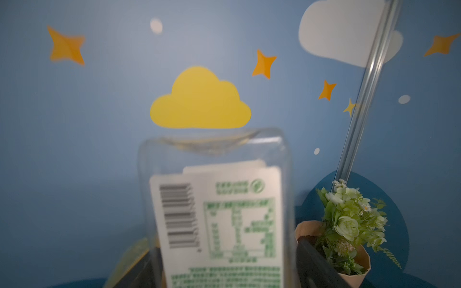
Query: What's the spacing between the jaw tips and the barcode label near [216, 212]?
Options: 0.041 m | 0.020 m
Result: 0.041 m
